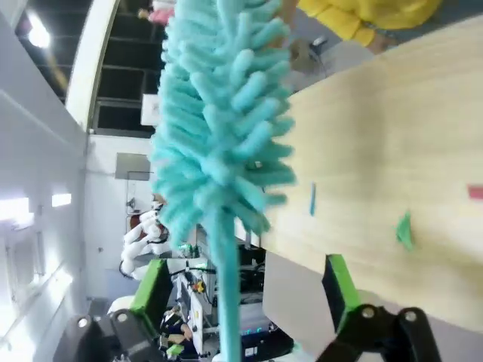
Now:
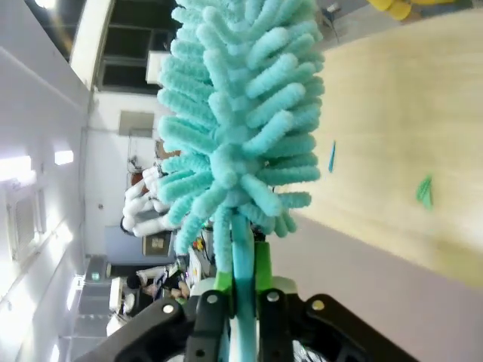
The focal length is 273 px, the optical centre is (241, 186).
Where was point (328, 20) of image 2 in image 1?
[315, 54]
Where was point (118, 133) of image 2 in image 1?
[115, 176]
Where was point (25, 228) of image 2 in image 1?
[24, 269]
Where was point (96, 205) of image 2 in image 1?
[96, 248]
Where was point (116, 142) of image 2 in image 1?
[114, 185]
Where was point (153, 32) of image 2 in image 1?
[146, 74]
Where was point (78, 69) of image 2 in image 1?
[73, 110]
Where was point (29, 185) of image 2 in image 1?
[28, 227]
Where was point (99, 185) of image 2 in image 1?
[98, 228]
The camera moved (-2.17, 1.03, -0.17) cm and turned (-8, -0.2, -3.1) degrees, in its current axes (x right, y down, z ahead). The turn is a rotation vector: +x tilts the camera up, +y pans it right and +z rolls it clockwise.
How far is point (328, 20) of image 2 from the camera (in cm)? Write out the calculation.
Same point in image 1: (315, 54)
Lens distortion: too large to triangulate
Depth by eye ≈ 187.3 cm
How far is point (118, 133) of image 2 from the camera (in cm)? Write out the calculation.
Same point in image 1: (115, 176)
Lens distortion: too large to triangulate
Depth by eye ≈ 584.5 cm
